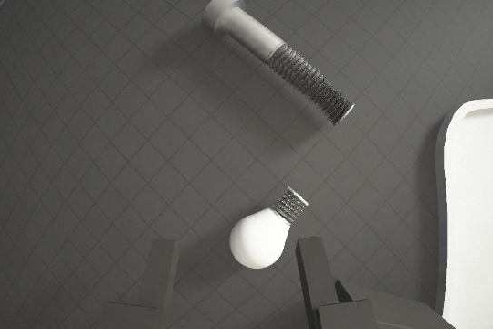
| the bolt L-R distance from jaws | right by 0.9in |
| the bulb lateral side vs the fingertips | right |
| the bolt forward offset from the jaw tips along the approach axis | 3.4in |
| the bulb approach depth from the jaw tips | 0.8in |
